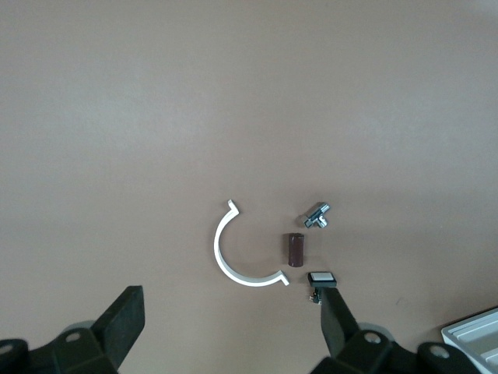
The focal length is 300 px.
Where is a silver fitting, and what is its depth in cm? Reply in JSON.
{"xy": [315, 218], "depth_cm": 57.8}
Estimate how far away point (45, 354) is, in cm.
10.5
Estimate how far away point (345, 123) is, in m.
0.57
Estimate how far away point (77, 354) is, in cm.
9.9
